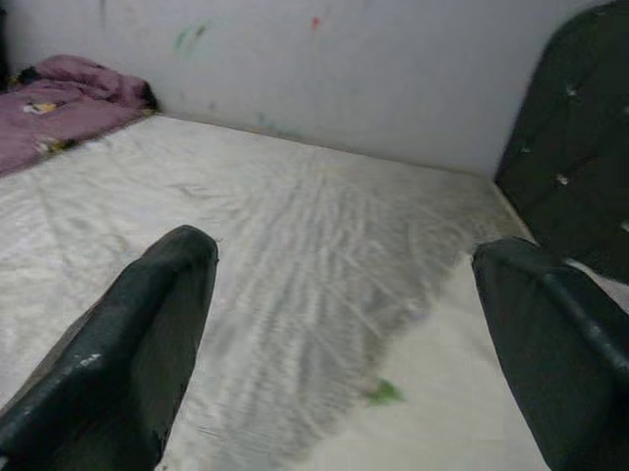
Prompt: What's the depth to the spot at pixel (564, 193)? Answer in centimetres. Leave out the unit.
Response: 88.3

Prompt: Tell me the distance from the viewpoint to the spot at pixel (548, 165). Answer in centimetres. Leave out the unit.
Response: 97.2

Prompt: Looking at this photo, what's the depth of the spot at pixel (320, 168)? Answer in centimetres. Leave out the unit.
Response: 118.8

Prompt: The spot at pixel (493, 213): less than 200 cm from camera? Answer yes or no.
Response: yes

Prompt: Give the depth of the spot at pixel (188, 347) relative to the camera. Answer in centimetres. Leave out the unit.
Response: 8.4

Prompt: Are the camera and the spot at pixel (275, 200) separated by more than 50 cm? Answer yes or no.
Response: yes

